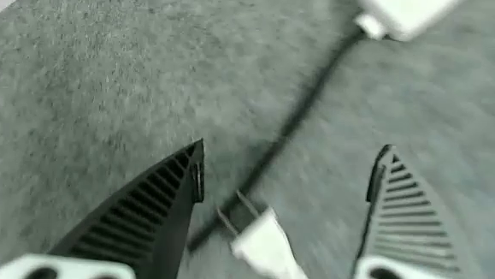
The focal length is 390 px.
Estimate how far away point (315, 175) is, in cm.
16.8
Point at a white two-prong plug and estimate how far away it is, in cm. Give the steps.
Position in the image: (271, 254)
Endpoints: (247, 262), (288, 240)
Span in the image = √((288 - 247)² + (262 - 240)²) = 47 px
Real span ≈ 2.0 cm
Depth = focal length × real span / span in the image = 390 × 2.0 / 47 = 16.6 cm
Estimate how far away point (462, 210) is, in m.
0.148
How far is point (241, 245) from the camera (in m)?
0.166
